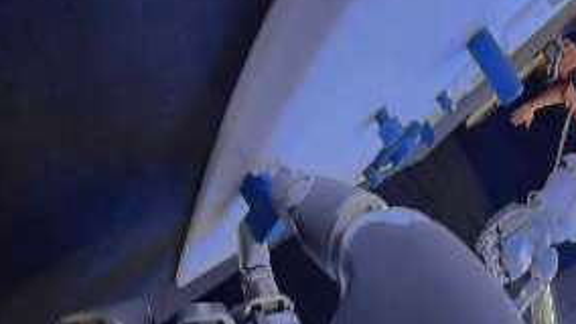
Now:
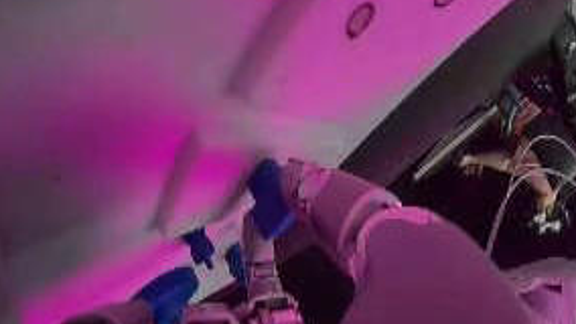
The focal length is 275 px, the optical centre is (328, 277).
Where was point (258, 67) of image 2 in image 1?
[515, 23]
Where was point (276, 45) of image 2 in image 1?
[522, 18]
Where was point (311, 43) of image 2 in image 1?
[526, 18]
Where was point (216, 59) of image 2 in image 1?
[511, 17]
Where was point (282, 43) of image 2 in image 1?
[524, 18]
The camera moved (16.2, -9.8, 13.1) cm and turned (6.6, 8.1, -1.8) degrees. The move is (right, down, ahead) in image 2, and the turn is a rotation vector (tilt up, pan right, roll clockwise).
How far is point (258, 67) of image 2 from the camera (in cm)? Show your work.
In image 1: (515, 23)
Lens distortion: too large to triangulate
Estimated depth ≈ 7.4 cm
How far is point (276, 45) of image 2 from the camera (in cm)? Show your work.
In image 1: (522, 18)
Lens distortion: too large to triangulate
Estimated depth ≈ 7.0 cm
